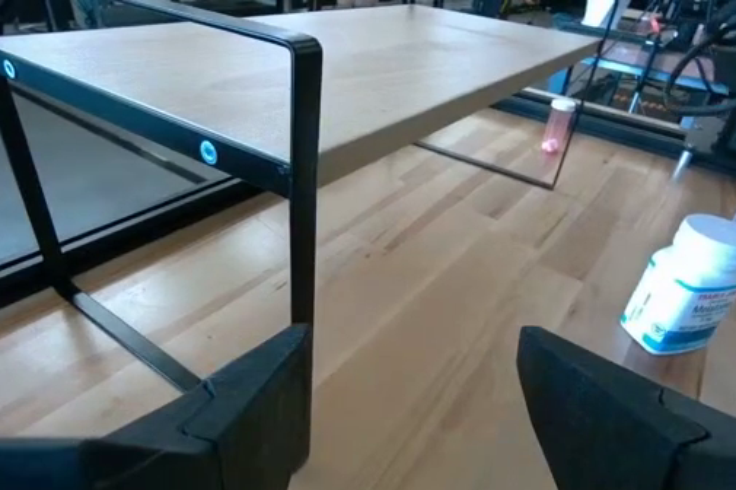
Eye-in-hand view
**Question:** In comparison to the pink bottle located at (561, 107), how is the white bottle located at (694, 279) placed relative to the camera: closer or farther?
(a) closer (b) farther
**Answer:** (a) closer

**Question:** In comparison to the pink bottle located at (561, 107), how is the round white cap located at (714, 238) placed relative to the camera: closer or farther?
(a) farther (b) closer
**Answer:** (b) closer

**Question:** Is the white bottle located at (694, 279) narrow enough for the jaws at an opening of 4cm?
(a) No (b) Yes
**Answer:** (a) No

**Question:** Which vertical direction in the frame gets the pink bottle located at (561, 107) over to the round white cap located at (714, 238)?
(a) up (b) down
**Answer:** (b) down

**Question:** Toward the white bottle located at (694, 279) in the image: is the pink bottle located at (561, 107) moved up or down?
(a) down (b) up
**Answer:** (a) down

